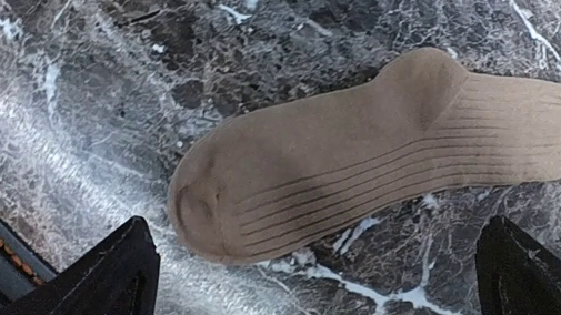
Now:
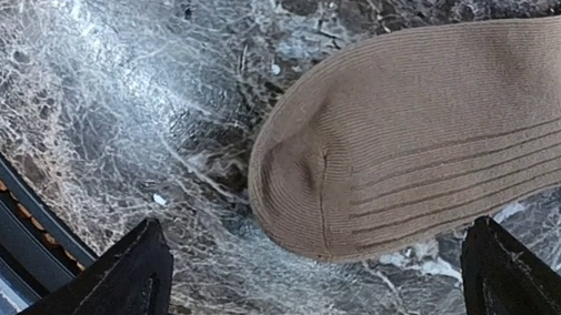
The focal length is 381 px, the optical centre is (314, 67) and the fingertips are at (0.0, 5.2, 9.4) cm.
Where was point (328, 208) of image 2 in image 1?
[224, 229]
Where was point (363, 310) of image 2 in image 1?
[271, 310]
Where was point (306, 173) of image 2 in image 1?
[205, 207]
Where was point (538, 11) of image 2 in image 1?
[357, 82]
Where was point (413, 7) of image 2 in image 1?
[262, 94]
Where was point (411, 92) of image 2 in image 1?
[267, 148]
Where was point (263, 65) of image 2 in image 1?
[172, 142]
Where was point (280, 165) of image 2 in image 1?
[189, 204]
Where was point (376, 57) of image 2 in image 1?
[239, 128]
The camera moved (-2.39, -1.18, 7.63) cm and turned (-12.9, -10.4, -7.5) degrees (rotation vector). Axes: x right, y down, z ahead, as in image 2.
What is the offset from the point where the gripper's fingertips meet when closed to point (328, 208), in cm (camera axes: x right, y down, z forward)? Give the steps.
Match in image 1: (224, 229)
Lens distortion: too large to triangulate
Depth by eye ~ 12.8 cm
Right of the camera ~ 0.5 cm
Down from the camera ~ 5.0 cm
Offset = (right, down, depth) - fingertips = (0.5, 5.0, 12.8) - (0.0, 5.2, 9.4) = (0.5, -0.2, 3.4) cm
Between the fingers? no
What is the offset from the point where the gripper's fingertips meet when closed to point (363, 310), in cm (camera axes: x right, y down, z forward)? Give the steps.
Match in image 1: (271, 310)
Lens distortion: large, but it has little effect on this depth
With the camera's turn undone = (271, 310) rotated by (12.9, 10.4, 7.5) degrees = (319, 199)
Parallax in y = 199 - 310 = -111 px
Pixels from centre = 199 - 67 = 132 px
Depth = (focal length * move down - pixels from centre * move ahead) / parallax = (381 * (-1.18) - 132 * 7.63) / (-111) = (-449.58 - 1007.16) / (-111) = -1456.74 / (-111) = 13.1 cm
Right of the camera ~ 2.0 cm
Down from the camera ~ 9.7 cm
Offset = (right, down, depth) - fingertips = (2.0, 9.7, 13.1) - (0.0, 5.2, 9.4) = (2.0, 4.5, 3.7) cm
Between the fingers? no
